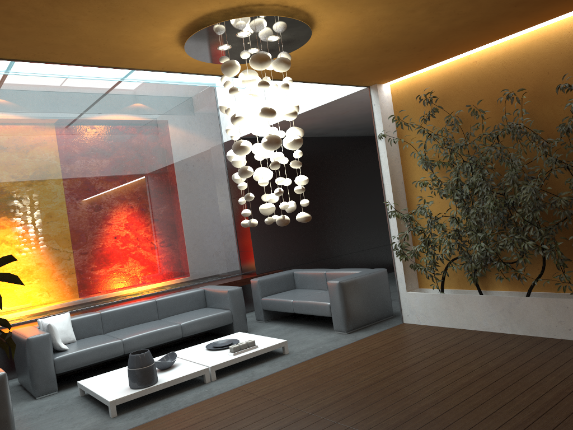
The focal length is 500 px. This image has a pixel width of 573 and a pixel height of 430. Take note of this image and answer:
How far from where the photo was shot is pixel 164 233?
8144mm

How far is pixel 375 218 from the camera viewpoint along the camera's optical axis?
10.6 metres

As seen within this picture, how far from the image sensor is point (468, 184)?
5.23 m

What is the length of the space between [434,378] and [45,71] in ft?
19.1

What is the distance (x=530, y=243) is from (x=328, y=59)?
2.62 m

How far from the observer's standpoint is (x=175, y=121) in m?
8.45

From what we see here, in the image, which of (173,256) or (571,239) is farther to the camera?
(173,256)

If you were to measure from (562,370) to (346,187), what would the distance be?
6535mm

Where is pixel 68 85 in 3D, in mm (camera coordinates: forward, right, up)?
(7411, -3255, 1926)

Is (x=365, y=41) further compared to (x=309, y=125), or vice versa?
(x=309, y=125)

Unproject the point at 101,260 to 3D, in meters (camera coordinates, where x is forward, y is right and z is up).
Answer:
(7.48, -2.80, -0.68)

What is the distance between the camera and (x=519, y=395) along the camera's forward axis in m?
3.62

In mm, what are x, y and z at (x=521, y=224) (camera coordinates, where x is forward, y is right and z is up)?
(5165, 2443, -96)

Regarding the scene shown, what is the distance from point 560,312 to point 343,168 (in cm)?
594

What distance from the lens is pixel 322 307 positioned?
20.8 ft

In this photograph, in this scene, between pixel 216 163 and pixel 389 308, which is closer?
pixel 389 308

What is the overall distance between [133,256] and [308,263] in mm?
3241

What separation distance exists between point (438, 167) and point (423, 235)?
829mm

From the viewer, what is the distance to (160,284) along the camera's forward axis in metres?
8.03

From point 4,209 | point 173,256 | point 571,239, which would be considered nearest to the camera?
point 571,239

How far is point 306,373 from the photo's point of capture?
15.7ft

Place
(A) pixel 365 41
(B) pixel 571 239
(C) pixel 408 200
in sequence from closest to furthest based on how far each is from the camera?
(A) pixel 365 41
(B) pixel 571 239
(C) pixel 408 200

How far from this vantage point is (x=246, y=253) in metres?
8.79
